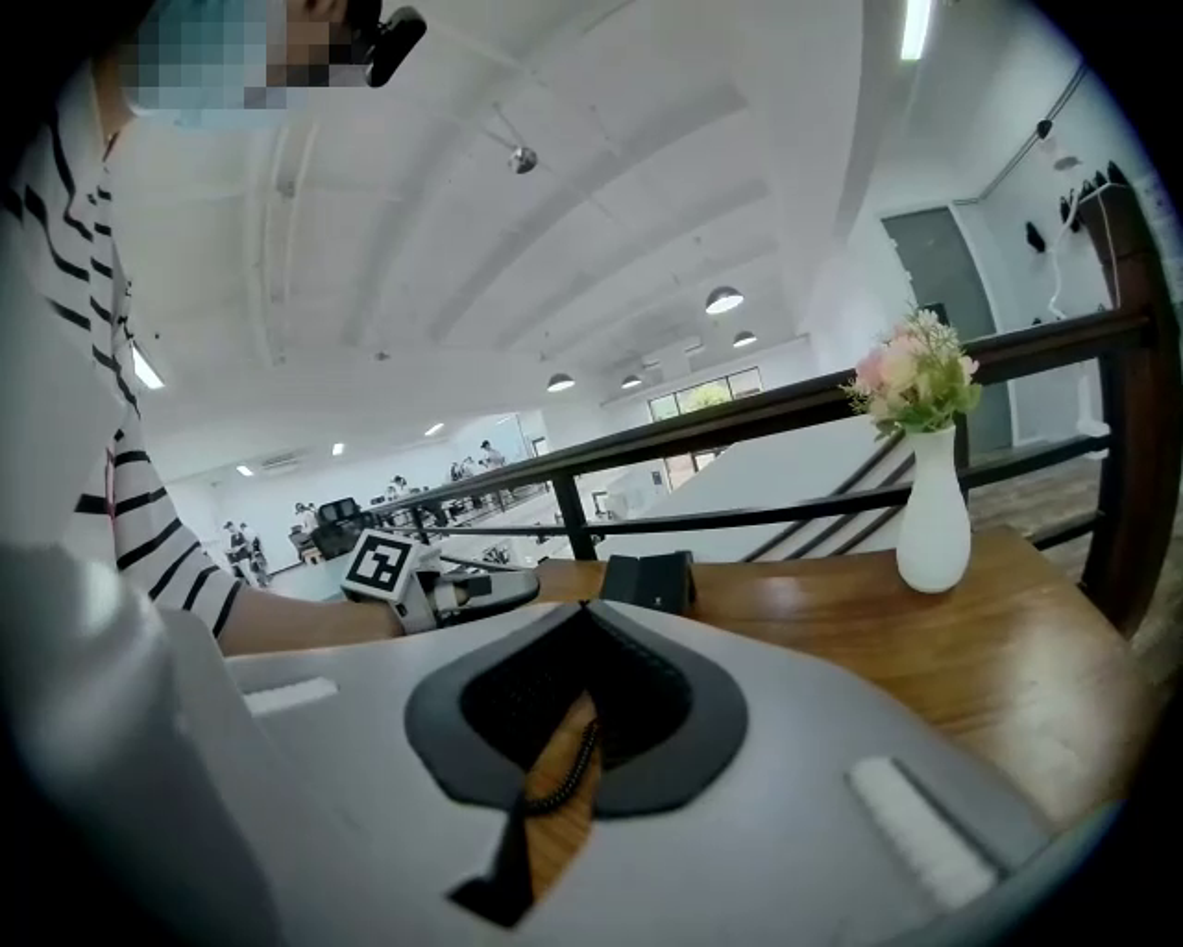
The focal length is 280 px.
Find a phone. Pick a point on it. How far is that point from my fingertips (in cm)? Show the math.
Where the fingertips would meet: at (567, 599), depth ≈ 10.7 cm
Phone: at (649, 581), depth ≈ 37.4 cm
Ahead = object depth - fingertip depth = 37.4 - 10.7 = 26.7 cm
Right of the fingertips ≈ 9.9 cm
Down from the fingertips ≈ 10.8 cm
Distance = √(ahead² + right² + down²) = √(26.7² + 9.9² + 10.8²) = 30.5 cm
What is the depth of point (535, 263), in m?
3.548
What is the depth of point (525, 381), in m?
5.982
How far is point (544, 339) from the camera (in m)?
5.525
